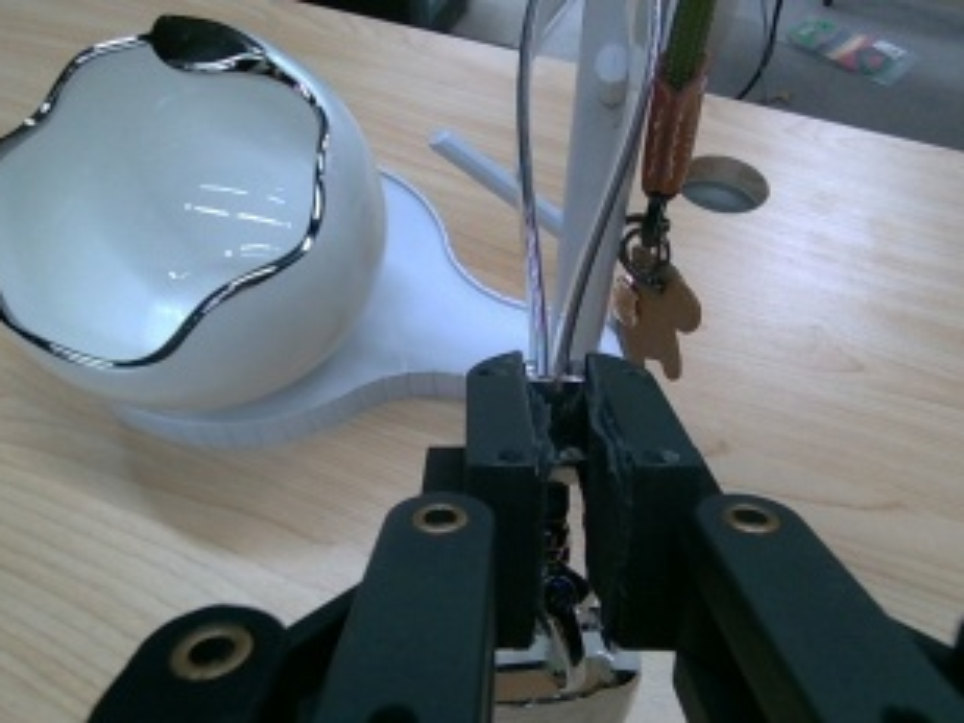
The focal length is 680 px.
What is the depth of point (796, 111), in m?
1.544
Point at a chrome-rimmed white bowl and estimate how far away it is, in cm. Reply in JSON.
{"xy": [176, 201], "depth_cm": 27.1}
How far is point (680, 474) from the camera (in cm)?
7.7
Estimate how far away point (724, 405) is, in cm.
27.6
